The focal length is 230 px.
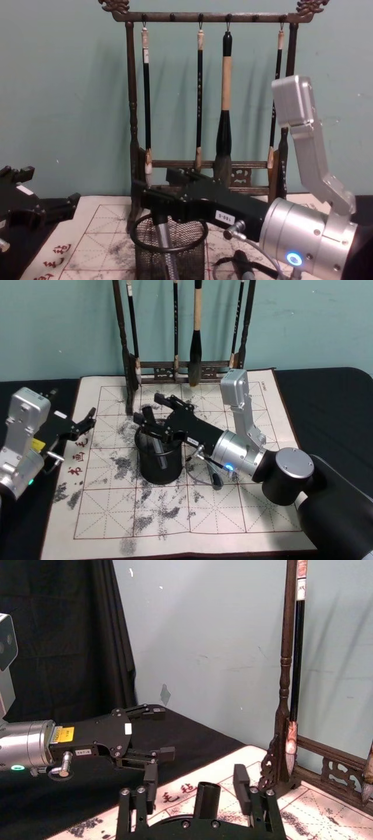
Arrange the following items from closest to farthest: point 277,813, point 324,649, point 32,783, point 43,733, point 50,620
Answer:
point 277,813 → point 43,733 → point 324,649 → point 32,783 → point 50,620

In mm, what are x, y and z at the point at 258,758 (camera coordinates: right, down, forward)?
(142, 114, 444)

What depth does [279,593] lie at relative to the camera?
382 millimetres

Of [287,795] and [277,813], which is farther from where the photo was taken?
[287,795]

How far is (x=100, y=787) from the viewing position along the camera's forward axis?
1.293 ft

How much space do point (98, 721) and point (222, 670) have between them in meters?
0.320

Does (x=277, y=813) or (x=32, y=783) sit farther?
(x=32, y=783)

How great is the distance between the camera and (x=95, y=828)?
0.313m

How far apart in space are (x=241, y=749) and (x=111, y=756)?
29.3cm

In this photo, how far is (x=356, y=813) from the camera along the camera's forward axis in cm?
30.1

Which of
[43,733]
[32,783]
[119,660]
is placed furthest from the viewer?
[119,660]

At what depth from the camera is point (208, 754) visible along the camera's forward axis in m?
0.480

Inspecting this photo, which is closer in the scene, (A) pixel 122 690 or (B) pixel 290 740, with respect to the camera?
(B) pixel 290 740

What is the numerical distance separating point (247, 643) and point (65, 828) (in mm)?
435

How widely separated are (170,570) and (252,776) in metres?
0.531

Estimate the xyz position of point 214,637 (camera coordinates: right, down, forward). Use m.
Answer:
(0.067, -0.144, 0.530)

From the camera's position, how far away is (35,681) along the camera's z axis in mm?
751

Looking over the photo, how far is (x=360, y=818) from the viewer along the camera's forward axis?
0.294 m

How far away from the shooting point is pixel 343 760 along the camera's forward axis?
0.250m

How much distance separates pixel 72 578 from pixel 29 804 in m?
0.715

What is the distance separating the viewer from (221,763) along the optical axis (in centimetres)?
44.3

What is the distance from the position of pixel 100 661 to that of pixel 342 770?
0.828 metres

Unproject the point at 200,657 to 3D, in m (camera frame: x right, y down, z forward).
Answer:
(0.039, -0.107, 0.583)
